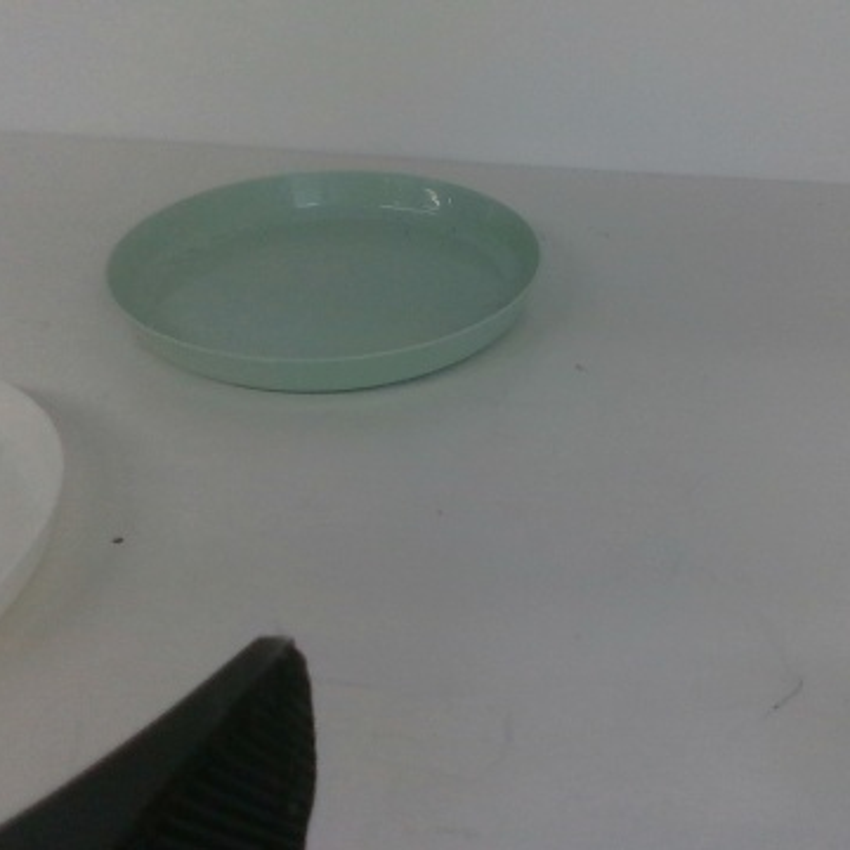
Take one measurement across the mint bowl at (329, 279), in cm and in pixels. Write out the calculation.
Real span ≈ 17.8 cm
Opposite edges: (107, 282), (532, 282)
Span in pixels = 532 - 107 = 425 px
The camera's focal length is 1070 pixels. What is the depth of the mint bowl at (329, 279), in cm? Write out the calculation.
Distance = focal length * real span / span in pixels = 1070 * 17.8 / 425 = 44.8 cm
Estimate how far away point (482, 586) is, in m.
0.331
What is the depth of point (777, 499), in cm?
37.2
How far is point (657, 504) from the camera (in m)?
0.367
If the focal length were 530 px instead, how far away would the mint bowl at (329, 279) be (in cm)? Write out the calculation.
Distance = focal length * real span / span in pixels = 530 * 17.8 / 425 = 22.2 cm
